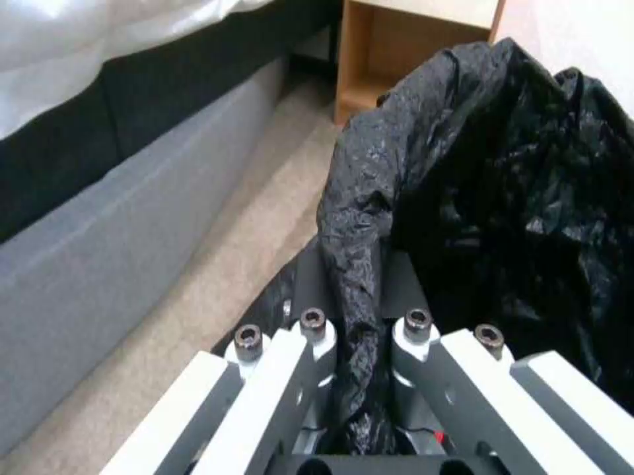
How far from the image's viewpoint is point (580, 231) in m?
0.18

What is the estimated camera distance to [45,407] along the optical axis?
0.40 metres

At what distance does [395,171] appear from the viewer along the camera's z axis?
0.13 m

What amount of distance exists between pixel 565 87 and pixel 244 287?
50.3cm

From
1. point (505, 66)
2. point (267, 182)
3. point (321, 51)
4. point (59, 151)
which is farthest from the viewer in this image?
point (321, 51)

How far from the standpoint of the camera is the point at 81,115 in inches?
14.47

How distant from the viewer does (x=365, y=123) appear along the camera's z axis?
13.5 centimetres

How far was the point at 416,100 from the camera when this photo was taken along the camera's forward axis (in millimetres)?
142

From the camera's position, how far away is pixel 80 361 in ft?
1.40

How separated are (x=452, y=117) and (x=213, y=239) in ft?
1.85

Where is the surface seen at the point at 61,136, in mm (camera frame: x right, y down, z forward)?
(-281, -85, 352)

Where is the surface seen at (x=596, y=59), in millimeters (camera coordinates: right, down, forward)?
(827, -404, 961)

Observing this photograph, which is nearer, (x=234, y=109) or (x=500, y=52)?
(x=500, y=52)

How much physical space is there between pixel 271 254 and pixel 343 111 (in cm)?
52.0

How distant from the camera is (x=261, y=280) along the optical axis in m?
0.59

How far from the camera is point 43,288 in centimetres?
35.6

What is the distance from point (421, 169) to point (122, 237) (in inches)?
16.67

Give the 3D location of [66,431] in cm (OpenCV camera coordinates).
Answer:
(-31.6, 18.0, 40.5)

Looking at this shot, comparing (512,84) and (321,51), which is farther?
(321,51)

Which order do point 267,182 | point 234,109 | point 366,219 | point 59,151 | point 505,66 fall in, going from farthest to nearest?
point 267,182 → point 234,109 → point 59,151 → point 505,66 → point 366,219

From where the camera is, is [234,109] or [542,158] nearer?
[542,158]

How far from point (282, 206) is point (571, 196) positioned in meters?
0.60

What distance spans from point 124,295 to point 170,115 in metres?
0.21
